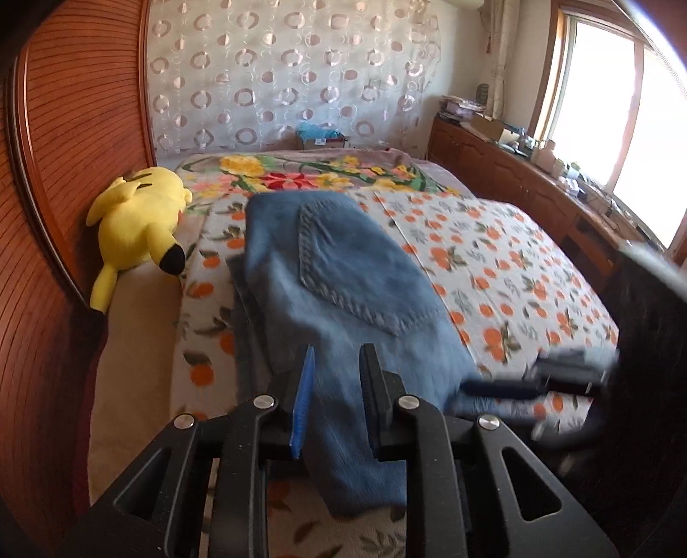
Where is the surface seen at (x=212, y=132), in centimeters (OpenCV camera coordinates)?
(-89.1, -111.8, 150.7)

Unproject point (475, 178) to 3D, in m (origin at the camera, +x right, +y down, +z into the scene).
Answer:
(0.987, -0.794, 1.600)

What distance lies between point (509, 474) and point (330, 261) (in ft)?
0.590

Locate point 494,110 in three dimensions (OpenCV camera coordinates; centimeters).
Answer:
(123.5, -139.7, 145.4)

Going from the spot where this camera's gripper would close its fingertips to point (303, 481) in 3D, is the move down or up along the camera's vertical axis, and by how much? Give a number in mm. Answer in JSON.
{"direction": "down", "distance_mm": 93}

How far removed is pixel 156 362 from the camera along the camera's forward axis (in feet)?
1.261

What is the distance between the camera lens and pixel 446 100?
5.384 feet

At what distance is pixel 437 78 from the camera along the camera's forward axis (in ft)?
5.013

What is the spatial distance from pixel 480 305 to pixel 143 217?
63.4 centimetres

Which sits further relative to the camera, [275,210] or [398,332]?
[275,210]

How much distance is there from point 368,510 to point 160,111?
2166 mm

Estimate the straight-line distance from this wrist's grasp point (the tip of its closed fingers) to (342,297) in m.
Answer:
0.066

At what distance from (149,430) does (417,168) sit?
1516 millimetres

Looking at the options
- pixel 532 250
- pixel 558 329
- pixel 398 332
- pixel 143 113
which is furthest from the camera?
pixel 143 113

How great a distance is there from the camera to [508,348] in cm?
23.7

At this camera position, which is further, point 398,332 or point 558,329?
point 558,329

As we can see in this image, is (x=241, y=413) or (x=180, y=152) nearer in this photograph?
(x=241, y=413)

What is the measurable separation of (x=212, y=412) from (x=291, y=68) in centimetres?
198.3

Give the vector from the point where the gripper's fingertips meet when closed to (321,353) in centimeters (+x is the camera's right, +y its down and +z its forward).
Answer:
(-0.9, 0.3, 2.5)

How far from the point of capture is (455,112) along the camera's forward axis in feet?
5.304

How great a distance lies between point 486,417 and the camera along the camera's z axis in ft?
0.217

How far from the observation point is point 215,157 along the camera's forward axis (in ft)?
3.372

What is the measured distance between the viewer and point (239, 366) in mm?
195

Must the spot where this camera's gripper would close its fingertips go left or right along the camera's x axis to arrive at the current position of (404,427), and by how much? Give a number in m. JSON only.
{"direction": "right", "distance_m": 0.020}

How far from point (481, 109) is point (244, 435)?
2.381 meters

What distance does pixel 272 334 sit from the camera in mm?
176

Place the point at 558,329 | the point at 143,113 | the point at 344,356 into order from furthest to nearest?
the point at 143,113 > the point at 558,329 > the point at 344,356
